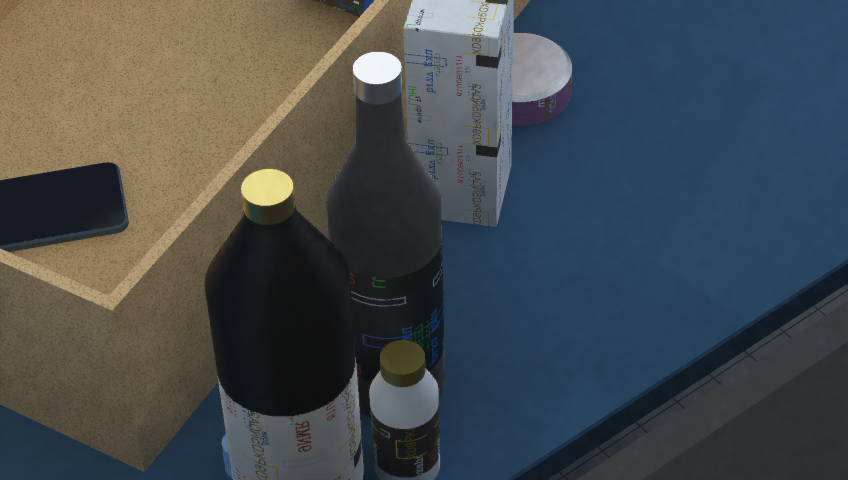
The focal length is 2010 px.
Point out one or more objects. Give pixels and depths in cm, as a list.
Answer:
- bottle [284,342]: 118.9 cm

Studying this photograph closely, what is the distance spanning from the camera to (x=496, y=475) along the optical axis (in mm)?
1397

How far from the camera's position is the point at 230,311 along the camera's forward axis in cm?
118.8

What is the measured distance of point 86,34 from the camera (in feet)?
5.674

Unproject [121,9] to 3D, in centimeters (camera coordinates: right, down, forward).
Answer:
(-26.4, -20.1, 175.2)

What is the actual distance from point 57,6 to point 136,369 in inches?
20.60

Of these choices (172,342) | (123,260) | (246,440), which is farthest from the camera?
(123,260)

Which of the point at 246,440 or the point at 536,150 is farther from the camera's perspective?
the point at 536,150

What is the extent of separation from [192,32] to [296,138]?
33.1 centimetres

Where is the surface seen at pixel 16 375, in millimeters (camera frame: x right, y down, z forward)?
(-286, 95, 1408)

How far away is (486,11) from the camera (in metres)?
1.444

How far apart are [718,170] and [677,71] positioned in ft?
0.399

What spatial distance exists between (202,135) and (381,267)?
1.215ft

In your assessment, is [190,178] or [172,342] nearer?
[172,342]

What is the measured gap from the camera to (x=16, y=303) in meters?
1.341

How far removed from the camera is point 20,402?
143.2 cm

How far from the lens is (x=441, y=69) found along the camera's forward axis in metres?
1.456

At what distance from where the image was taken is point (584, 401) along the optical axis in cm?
144.1
